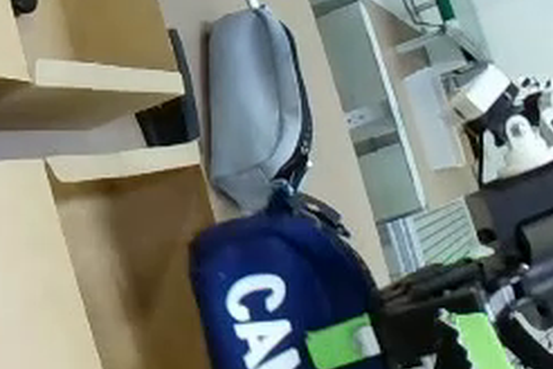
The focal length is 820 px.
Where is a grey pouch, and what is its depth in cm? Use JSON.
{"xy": [261, 127], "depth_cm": 76.1}
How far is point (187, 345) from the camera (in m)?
0.595
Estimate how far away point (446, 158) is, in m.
2.621
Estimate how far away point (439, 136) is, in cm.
263.0
